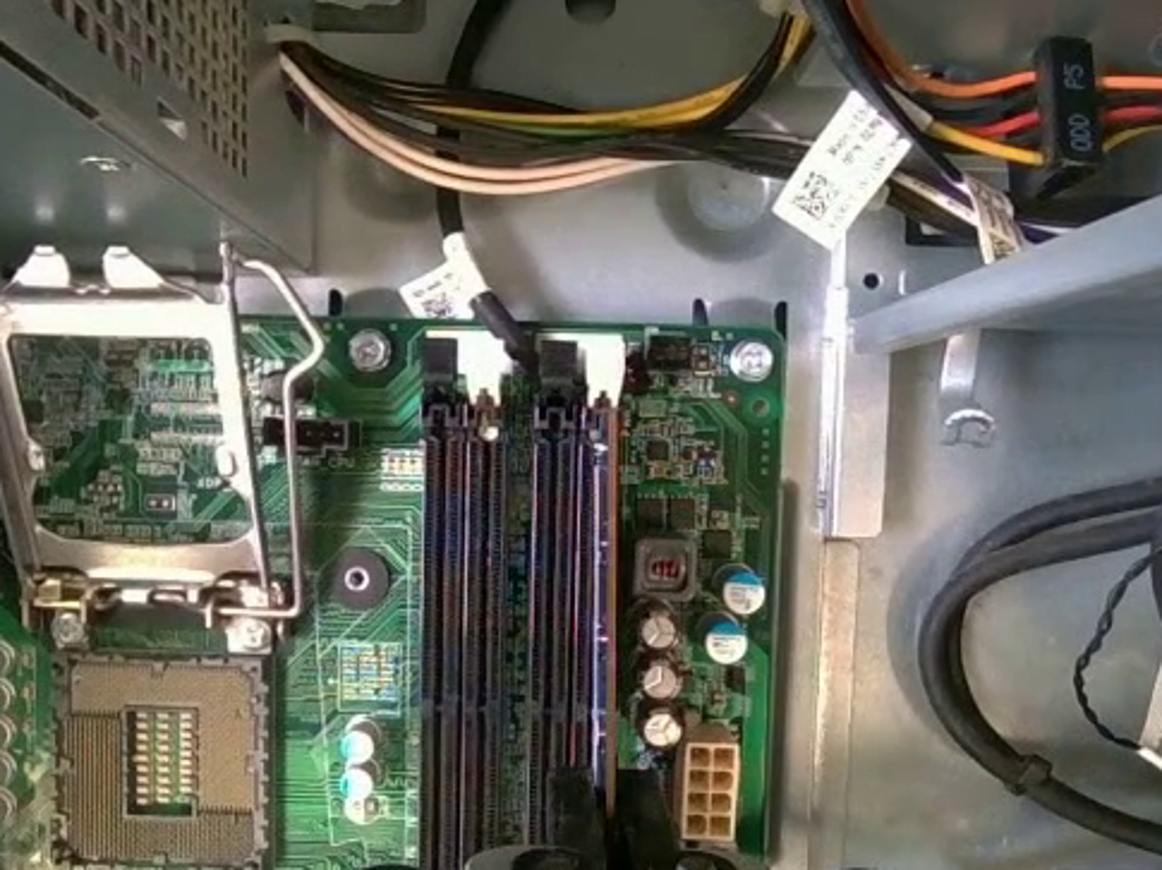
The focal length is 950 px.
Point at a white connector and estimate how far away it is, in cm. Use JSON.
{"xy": [703, 789], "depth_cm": 17.3}
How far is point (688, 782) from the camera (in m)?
0.17
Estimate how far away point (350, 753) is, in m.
0.18
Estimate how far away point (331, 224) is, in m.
0.19
